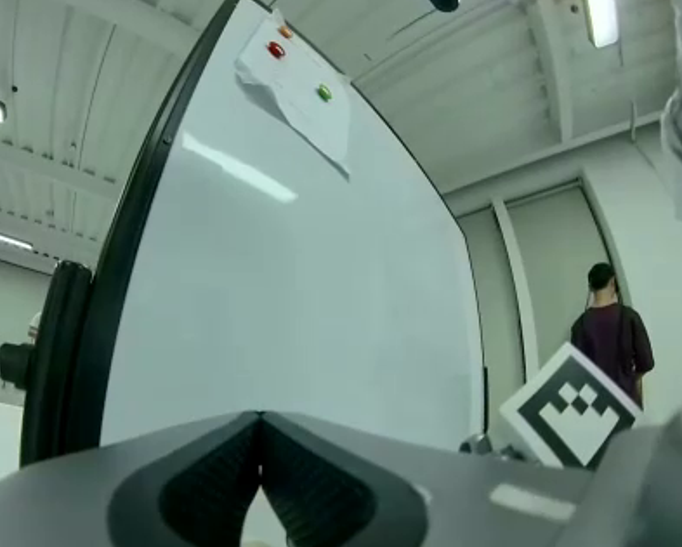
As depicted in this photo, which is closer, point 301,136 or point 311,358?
point 311,358

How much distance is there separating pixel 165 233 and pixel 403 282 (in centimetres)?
35.6

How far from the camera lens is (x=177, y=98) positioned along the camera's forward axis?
0.16 meters

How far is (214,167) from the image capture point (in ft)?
0.59

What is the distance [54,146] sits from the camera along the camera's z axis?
1.30 metres

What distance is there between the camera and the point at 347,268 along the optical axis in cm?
29.9

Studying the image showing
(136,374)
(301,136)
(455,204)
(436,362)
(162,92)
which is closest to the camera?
(136,374)

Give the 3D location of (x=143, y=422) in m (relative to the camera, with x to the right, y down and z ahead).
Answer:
(-0.101, 0.082, 0.100)

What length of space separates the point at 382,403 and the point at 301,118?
0.36 metres

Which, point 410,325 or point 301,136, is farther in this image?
point 410,325

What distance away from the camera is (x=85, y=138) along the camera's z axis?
1.37 meters

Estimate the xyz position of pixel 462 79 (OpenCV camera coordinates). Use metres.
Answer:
(0.834, -1.207, 1.484)

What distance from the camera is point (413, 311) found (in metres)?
0.44

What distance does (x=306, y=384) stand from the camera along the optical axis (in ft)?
0.68

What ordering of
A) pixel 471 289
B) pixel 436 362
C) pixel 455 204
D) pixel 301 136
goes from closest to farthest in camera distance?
1. pixel 301 136
2. pixel 436 362
3. pixel 471 289
4. pixel 455 204

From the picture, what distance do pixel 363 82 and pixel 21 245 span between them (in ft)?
17.23

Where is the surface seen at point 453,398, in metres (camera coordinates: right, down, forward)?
(0.262, 0.270, 0.559)

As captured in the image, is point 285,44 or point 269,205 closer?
point 269,205

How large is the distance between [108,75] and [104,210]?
176.2cm

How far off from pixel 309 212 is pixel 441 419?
45.9 cm

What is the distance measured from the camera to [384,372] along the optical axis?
1.046 ft

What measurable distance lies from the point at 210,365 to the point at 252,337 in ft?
0.12

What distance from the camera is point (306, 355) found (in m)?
0.21
